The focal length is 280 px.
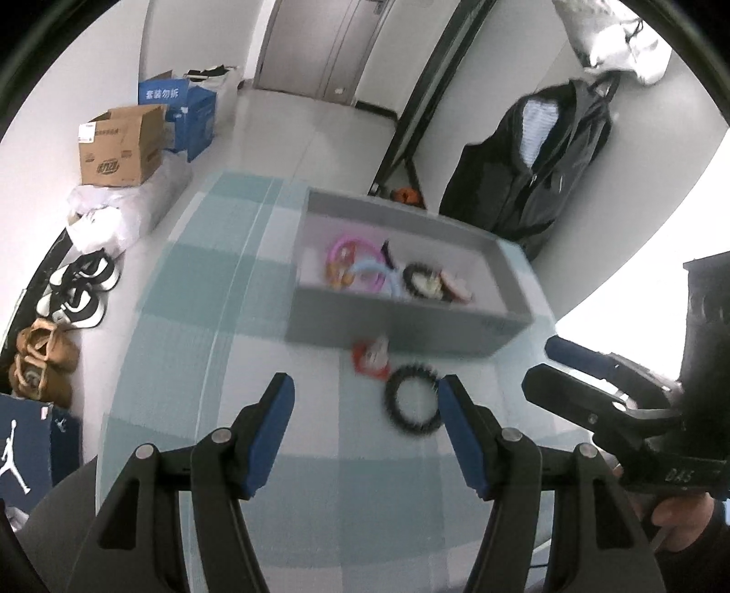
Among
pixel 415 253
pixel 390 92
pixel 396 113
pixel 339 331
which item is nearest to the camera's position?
pixel 339 331

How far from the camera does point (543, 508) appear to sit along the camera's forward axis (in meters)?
0.162

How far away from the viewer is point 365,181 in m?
1.147

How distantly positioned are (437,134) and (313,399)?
1.333 metres

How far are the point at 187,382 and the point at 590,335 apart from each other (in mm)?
537

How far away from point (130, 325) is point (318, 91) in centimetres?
236.6

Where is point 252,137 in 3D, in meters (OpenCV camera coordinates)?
(-0.558, -0.863, 1.117)

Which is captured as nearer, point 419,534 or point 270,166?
point 419,534

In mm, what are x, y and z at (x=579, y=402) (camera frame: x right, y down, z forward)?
(89, 38, 87)

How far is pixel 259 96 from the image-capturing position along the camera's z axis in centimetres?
150.9

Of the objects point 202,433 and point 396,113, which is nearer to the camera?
point 202,433

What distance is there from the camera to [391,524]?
0.135 m

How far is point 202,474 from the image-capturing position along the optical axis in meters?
0.055

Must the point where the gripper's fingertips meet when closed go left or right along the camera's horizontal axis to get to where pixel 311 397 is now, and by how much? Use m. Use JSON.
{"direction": "left", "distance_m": 0.033}

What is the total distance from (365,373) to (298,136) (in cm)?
148.0

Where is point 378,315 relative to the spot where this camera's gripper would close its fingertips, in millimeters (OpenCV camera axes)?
(8, -32, 34)

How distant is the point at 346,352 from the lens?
197mm

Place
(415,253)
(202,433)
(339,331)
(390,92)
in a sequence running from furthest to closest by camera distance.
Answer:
(390,92)
(415,253)
(339,331)
(202,433)

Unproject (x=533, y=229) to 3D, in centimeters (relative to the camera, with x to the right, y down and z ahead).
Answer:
(29.7, -14.5, 41.8)

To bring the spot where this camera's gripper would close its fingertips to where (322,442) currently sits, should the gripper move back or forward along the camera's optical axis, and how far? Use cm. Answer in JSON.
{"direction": "forward", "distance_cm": 2.5}

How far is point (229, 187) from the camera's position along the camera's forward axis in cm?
25.1

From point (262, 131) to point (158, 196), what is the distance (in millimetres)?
820

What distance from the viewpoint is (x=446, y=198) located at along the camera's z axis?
0.586 meters

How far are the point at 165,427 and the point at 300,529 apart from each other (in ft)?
0.318

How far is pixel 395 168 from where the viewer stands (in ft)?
4.286

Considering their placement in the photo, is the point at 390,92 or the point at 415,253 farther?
the point at 390,92

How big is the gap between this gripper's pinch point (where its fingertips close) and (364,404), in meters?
0.055
